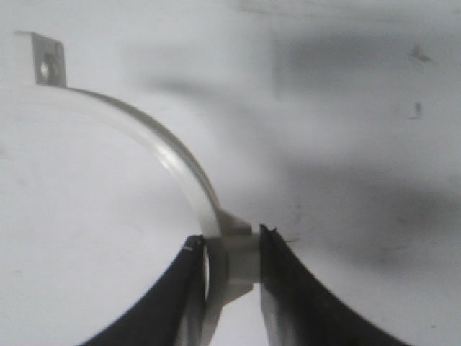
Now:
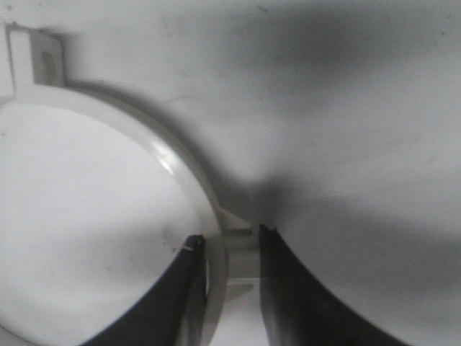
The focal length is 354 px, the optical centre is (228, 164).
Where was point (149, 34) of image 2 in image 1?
out of view
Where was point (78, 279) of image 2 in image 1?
out of view
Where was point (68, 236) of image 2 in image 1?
out of view
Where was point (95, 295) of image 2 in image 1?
out of view
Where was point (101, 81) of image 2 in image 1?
out of view
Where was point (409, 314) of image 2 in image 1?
[151, 220]
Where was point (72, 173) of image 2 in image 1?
out of view
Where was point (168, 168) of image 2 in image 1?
moved
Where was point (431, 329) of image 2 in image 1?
[167, 234]
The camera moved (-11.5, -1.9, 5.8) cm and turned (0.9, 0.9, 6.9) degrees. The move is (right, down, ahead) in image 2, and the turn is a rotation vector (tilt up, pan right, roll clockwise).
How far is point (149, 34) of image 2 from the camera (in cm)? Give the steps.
Match in image 1: out of view, so can't triangulate
Depth ≈ 12.4 cm
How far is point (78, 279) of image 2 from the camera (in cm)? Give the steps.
Match in image 1: out of view, so can't triangulate
Depth ≈ 14.5 cm
